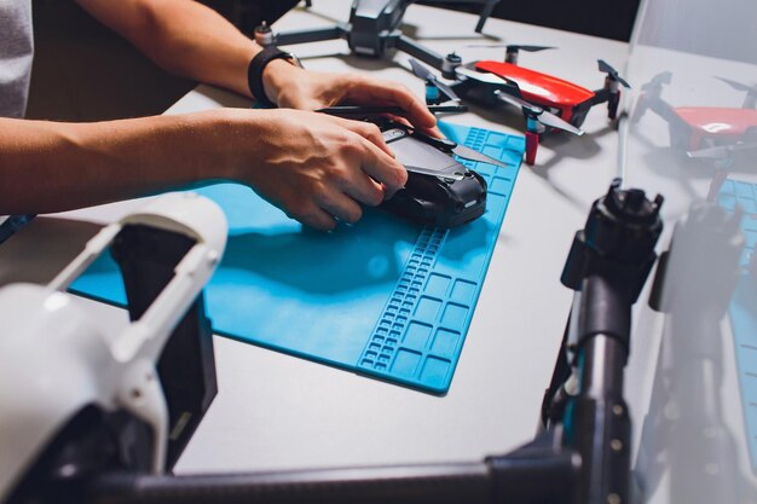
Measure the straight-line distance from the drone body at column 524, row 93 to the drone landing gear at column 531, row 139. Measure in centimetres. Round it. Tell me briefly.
Around 8 cm, point to point.

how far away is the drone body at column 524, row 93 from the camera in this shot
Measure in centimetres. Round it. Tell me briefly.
Roughly 92 cm.

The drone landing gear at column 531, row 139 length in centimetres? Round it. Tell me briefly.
It comes to about 4 cm.

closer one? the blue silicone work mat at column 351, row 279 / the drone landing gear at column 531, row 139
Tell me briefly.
The blue silicone work mat is nearer.

